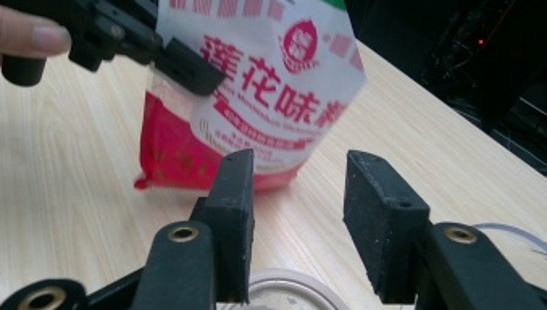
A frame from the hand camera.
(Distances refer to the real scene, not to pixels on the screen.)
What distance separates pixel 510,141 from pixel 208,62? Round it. about 1.98 meters
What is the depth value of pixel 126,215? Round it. about 0.29 meters
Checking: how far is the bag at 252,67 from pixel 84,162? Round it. about 0.20 meters
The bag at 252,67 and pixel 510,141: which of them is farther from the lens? pixel 510,141
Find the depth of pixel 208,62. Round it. about 0.21 meters
